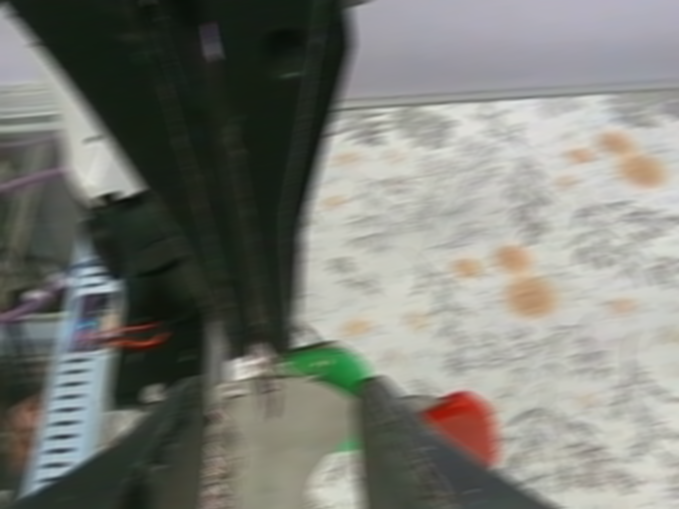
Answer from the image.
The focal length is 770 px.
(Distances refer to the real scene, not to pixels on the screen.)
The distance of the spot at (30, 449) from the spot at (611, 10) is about 66.4 cm.
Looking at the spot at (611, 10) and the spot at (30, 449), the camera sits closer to the spot at (30, 449).
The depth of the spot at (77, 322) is 59.3 cm.
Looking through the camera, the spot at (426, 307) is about 59.5 cm away.
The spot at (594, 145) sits 71.5 cm from the camera.
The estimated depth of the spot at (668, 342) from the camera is 56.9 cm.
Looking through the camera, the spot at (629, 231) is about 64.3 cm away.
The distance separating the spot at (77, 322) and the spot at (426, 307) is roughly 27.5 cm.
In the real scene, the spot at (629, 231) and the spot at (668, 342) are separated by 11.1 cm, point to point.
